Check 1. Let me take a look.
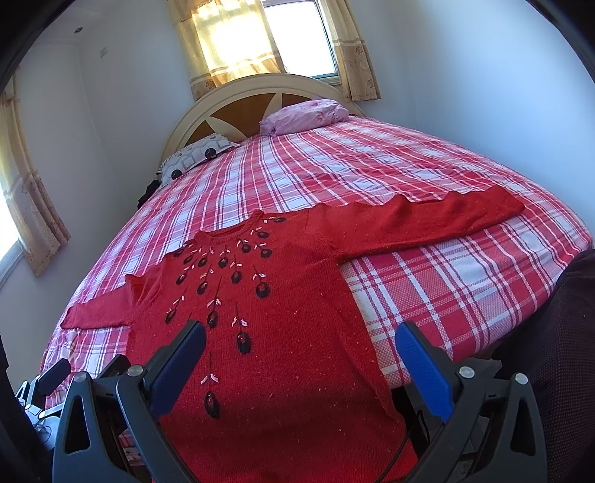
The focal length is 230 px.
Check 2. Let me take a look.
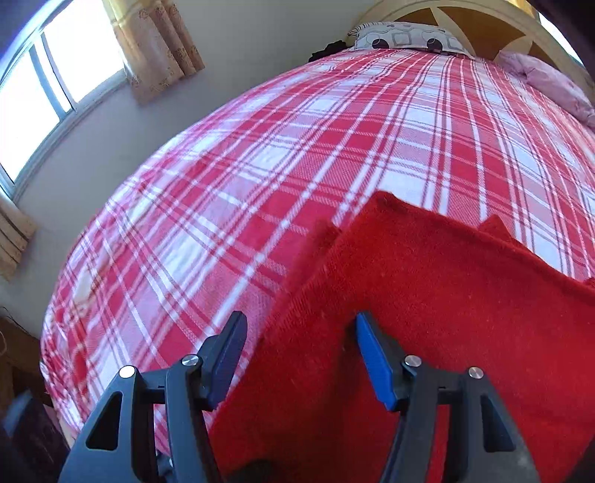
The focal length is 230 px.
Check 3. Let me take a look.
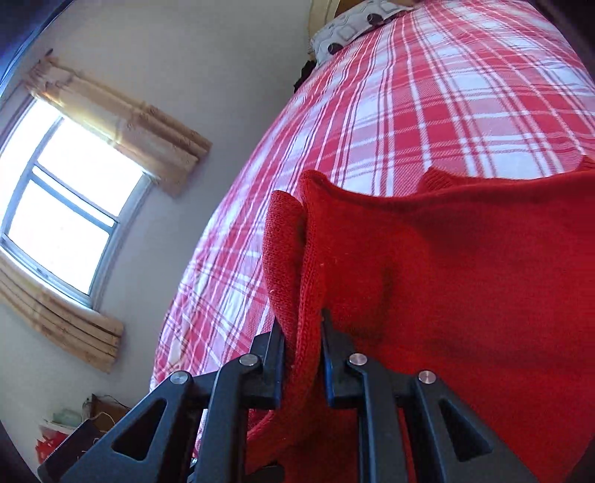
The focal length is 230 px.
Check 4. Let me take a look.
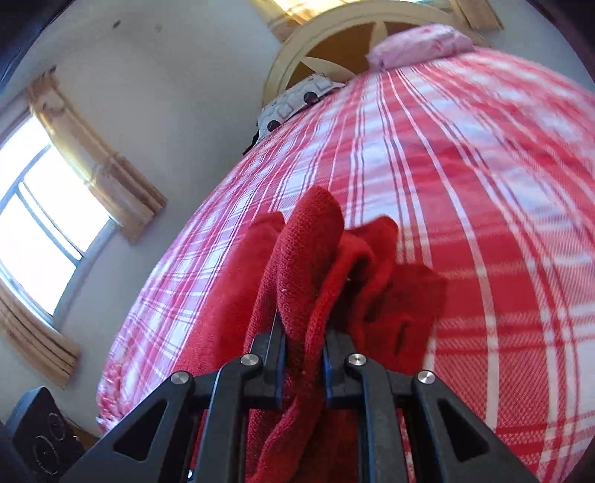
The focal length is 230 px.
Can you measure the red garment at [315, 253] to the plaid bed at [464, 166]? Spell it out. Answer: twenty-two centimetres
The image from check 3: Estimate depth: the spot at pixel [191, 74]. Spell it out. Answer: one hundred thirteen centimetres
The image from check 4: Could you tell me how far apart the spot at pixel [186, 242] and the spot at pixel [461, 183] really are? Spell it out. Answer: seventy-two centimetres
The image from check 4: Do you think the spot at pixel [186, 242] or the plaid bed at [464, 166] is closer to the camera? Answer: the plaid bed at [464, 166]
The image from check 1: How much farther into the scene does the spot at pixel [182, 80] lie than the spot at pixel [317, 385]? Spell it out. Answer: one hundred fourteen centimetres
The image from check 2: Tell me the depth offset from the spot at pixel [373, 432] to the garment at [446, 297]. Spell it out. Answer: three centimetres
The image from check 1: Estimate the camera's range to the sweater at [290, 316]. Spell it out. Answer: twenty-seven centimetres
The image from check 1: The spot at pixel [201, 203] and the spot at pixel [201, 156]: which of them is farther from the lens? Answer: the spot at pixel [201, 156]
